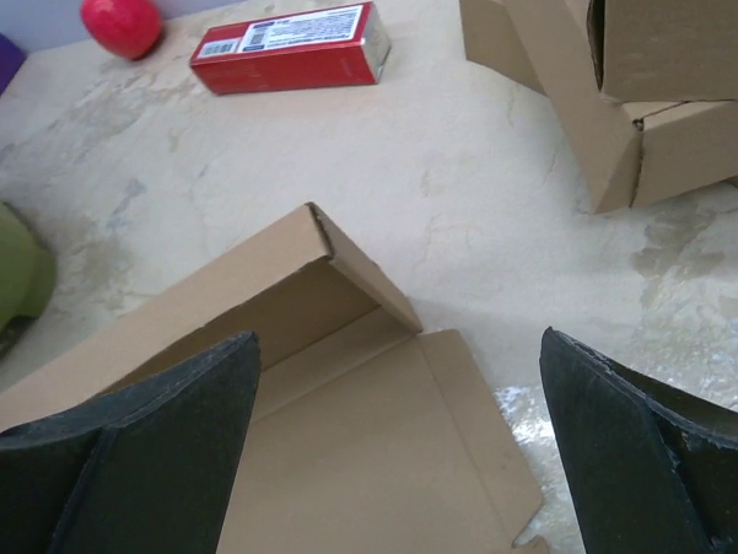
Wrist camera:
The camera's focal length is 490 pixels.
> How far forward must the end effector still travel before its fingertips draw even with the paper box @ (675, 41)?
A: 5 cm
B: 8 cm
B
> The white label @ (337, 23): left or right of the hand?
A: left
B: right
A
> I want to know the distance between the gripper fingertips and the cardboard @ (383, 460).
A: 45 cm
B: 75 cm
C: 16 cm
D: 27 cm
C
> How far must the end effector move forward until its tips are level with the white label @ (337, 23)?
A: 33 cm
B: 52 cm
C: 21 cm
A
